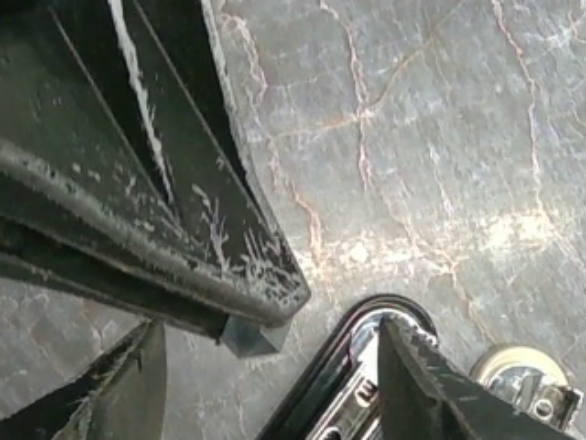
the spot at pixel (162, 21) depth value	14.3 centimeters
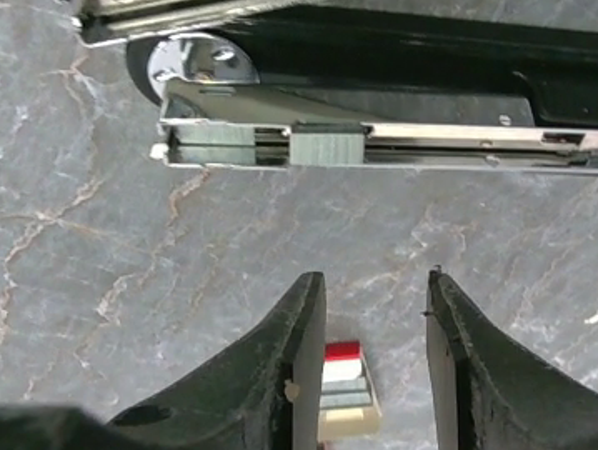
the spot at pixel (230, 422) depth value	7.2 centimeters
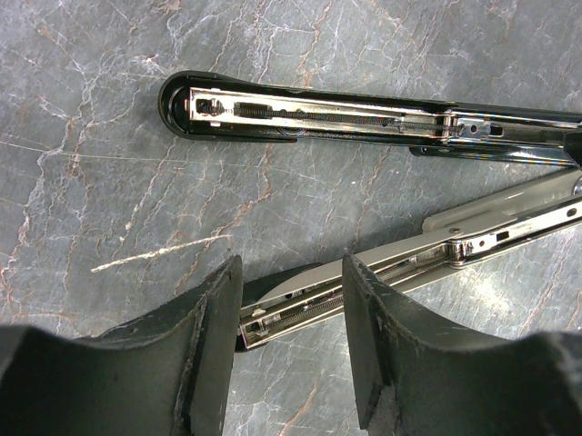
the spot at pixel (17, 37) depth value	14.6 centimeters
